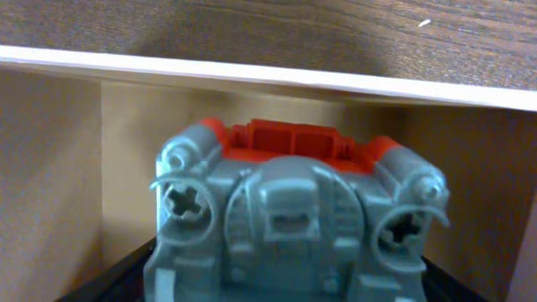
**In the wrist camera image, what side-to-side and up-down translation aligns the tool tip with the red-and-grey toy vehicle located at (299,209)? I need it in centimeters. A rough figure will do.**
Right 1 cm, up 3 cm.

